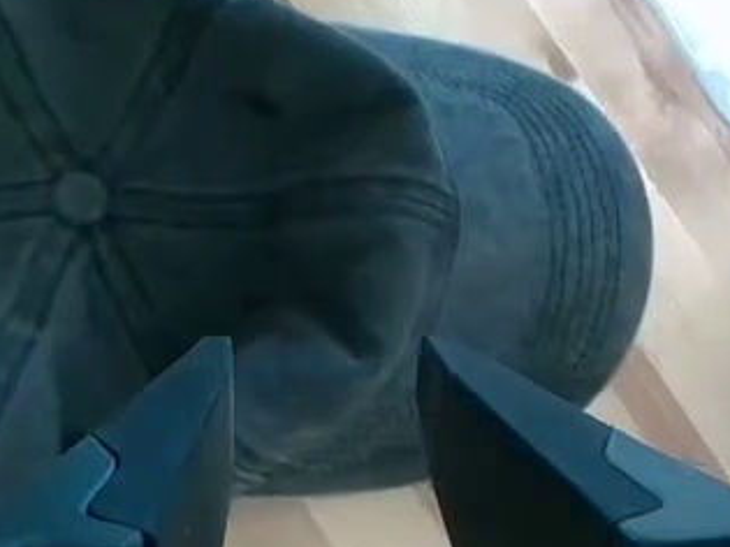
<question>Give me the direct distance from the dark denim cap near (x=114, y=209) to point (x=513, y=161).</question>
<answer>~10.9 centimeters.</answer>
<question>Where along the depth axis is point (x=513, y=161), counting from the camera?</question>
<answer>~21.1 centimeters.</answer>
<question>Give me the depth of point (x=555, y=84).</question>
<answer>~23.7 centimeters.</answer>
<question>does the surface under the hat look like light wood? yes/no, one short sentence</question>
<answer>Yes, it looks like light wood.</answer>
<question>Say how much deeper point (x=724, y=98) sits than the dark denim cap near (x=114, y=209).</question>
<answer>~11.4 centimeters.</answer>
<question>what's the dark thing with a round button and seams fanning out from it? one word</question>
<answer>Cap</answer>
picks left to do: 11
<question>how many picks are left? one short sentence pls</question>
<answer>There are 11 picks left.</answer>
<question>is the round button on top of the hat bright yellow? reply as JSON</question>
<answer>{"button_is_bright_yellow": false, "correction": "the button is dark, about the same colour as the hat"}</answer>
